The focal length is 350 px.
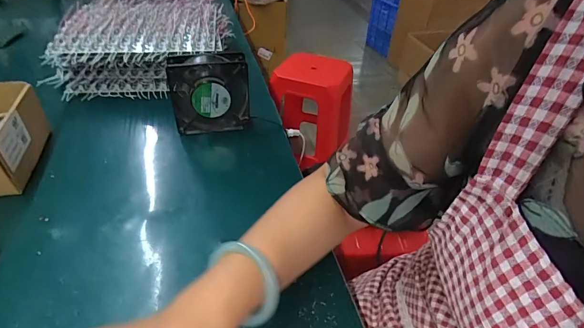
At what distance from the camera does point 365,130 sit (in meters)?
0.327

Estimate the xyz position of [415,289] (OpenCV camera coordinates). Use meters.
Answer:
(0.138, 0.141, 0.392)

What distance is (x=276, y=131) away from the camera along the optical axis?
660 mm

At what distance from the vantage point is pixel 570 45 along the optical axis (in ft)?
0.636

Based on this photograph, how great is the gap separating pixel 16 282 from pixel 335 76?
152.6 cm

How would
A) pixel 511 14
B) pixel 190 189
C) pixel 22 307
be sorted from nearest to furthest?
pixel 511 14 → pixel 22 307 → pixel 190 189

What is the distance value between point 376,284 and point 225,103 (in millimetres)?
370

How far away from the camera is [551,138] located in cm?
20.1

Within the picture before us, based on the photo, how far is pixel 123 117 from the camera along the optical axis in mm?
654

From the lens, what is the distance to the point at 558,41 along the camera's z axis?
198mm

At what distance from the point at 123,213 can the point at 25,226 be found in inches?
4.48

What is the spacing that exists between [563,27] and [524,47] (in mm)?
19

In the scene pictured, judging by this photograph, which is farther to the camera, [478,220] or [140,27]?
[140,27]

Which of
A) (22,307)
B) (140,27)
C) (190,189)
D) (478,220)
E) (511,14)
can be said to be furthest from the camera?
(140,27)

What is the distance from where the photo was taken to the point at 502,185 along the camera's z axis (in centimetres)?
22.1

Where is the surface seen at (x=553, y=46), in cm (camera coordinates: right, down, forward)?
(14.1, -6.3, 19.9)

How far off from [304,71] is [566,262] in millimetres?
1636

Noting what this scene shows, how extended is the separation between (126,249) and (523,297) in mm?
390

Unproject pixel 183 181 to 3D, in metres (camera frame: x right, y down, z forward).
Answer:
(-0.164, 0.027, 0.523)

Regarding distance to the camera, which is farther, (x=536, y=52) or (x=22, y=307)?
(x=22, y=307)

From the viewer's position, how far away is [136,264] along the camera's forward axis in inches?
15.51

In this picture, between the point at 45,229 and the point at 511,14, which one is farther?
the point at 45,229

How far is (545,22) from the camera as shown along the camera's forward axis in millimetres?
203
